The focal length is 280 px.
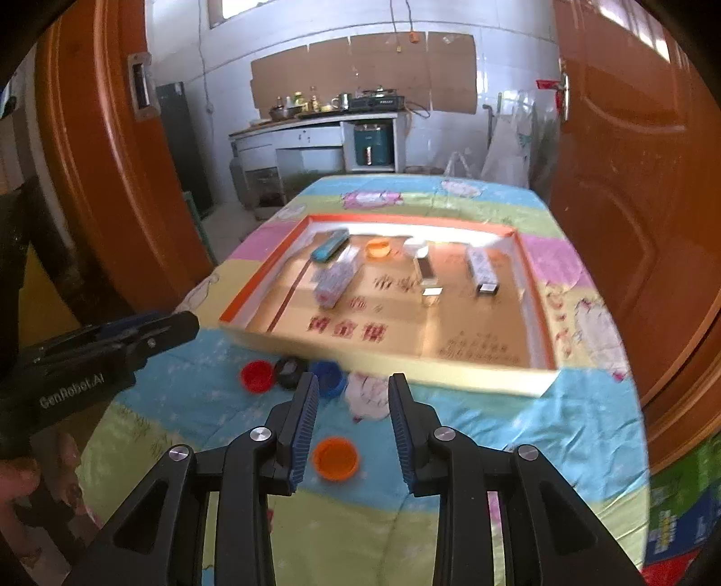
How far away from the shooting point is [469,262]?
309mm

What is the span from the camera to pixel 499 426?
0.173 m

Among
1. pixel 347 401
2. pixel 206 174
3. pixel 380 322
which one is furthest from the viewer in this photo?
pixel 206 174

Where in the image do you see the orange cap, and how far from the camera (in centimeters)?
(335, 458), 16.9 centimeters

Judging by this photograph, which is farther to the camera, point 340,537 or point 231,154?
point 231,154

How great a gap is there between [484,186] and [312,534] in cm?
66.1

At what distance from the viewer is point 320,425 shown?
7.67 inches

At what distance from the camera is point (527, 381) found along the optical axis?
175 millimetres

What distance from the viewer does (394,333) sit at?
9.89 inches

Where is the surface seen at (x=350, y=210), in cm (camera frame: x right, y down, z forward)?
(-0.8, -17.4, 47.1)

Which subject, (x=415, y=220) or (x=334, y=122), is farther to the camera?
(x=334, y=122)

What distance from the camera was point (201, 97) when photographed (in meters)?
1.804

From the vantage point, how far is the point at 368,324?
0.858ft

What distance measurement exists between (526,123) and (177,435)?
5.314 ft

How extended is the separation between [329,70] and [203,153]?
1.561 metres

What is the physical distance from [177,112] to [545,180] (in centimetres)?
297.0

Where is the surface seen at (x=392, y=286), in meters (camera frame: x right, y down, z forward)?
(0.039, -0.023, 0.291)

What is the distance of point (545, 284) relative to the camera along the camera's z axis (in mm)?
282
